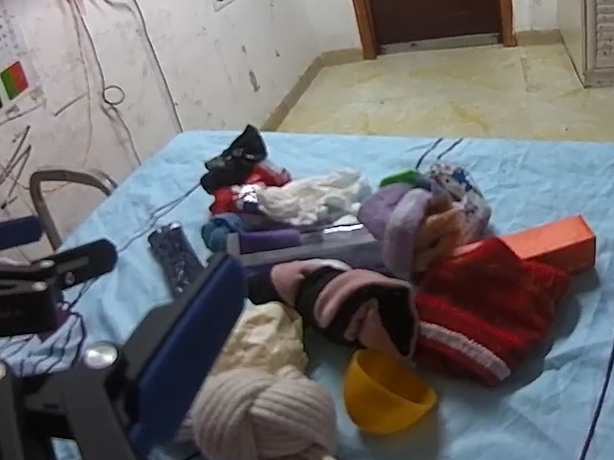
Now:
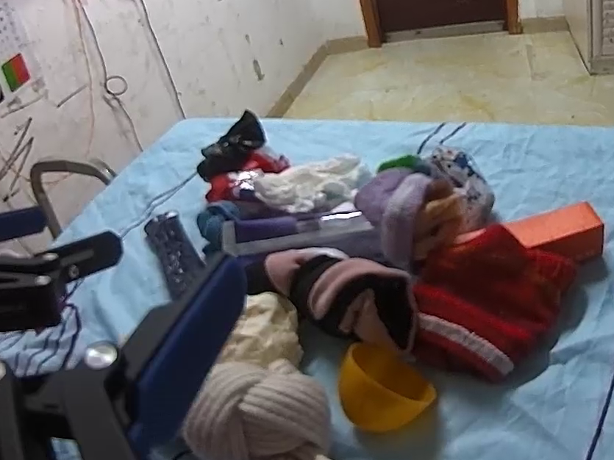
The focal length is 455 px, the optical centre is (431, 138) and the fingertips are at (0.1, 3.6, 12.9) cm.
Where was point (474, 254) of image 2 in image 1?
[472, 265]
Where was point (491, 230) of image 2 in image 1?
[488, 242]
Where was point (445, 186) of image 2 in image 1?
[445, 200]
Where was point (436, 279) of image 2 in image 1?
[436, 289]
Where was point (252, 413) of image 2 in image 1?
[262, 416]
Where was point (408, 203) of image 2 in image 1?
[410, 217]
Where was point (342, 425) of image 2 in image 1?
[347, 427]
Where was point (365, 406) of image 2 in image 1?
[369, 410]
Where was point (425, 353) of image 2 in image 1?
[425, 359]
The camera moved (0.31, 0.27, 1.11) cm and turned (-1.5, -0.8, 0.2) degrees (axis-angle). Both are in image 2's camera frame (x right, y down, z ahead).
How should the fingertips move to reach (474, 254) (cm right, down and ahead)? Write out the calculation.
Same point in image 1: (472, 265)
Lens distortion: small
Without the rotation = (472, 265) rotated by (1.5, 0.8, -0.2) degrees = (479, 252)
Disparity in x = 479 − 474 = 5 px, too small to triangulate
Depth by eye ≈ 20.2 cm
Right of the camera ≈ 1.9 cm
Down from the camera ≈ 5.3 cm
Offset = (right, down, depth) − fingertips = (1.9, 5.3, 20.2) − (0.1, 3.6, 12.9) = (1.8, 1.7, 7.3) cm
Would closing now pinch that exact spot? no
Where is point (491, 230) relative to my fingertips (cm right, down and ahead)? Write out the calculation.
Same point in image 1: (488, 242)
Lens distortion: small
Without the rotation = (488, 242) rotated by (1.5, 0.8, -0.2) degrees = (494, 230)
Disparity in x = 494 − 491 = 3 px, too small to triangulate
Depth by eye ≈ 20.9 cm
Right of the camera = (x − centre x) × depth ÷ focal length = (491 − 431) × 20.9 ÷ 455 = 2.8 cm
Down from the camera = (y − centre y) × depth ÷ focal length = (230 − 138) × 20.9 ÷ 455 = 4.2 cm
Offset = (right, down, depth) − fingertips = (2.8, 4.2, 20.9) − (0.1, 3.6, 12.9) = (2.7, 0.6, 8.0) cm
Would closing now pinch that exact spot? no
